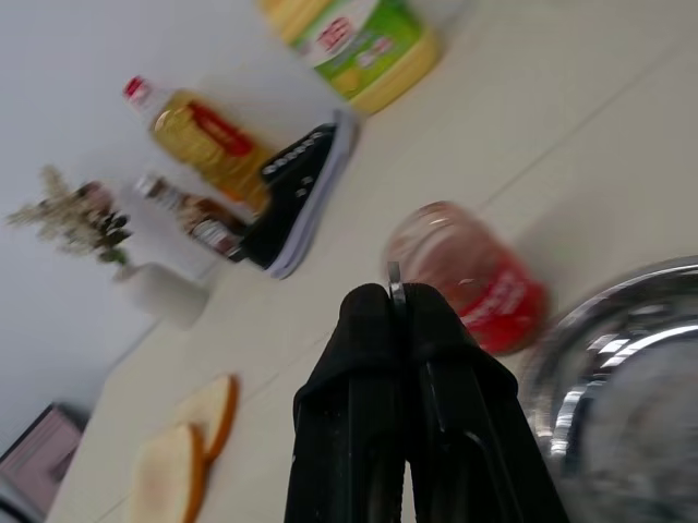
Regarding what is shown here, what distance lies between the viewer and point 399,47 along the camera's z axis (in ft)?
1.692

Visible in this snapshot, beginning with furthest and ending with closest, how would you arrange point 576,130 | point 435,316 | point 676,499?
point 576,130, point 676,499, point 435,316

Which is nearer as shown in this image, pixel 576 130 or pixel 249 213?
pixel 576 130

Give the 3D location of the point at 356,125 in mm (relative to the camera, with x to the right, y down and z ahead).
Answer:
(18, -200, 631)

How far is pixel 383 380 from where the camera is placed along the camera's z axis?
6.2 centimetres

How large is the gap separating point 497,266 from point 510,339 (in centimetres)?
4.3

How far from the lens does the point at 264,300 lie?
537 mm

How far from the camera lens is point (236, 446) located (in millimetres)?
399

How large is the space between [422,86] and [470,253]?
0.394m

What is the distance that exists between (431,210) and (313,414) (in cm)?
18.5

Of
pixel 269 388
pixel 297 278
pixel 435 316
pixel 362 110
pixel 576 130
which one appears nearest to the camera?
pixel 435 316

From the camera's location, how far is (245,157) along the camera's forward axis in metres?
0.608

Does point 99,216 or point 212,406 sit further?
point 99,216

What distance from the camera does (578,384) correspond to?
0.199 metres

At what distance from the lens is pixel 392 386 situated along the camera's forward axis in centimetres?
6.1

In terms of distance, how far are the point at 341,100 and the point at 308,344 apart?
393 millimetres

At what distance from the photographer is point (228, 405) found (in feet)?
1.416

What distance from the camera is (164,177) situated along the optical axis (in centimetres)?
67.4

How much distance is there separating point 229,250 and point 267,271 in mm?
180

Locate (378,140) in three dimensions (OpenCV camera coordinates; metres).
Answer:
(0.045, -0.156, 0.546)

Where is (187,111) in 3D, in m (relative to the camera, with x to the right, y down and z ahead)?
(-0.207, -0.199, 0.564)

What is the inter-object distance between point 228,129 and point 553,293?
490 millimetres

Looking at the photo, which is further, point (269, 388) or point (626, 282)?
point (269, 388)
